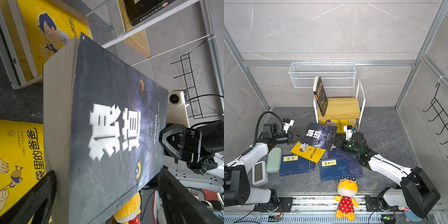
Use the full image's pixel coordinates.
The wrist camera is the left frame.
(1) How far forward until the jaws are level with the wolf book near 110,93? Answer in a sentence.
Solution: The fingertips would draw level with the wolf book near 110,93 after a forward move of 0.045 m.
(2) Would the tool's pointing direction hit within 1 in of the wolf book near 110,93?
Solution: No
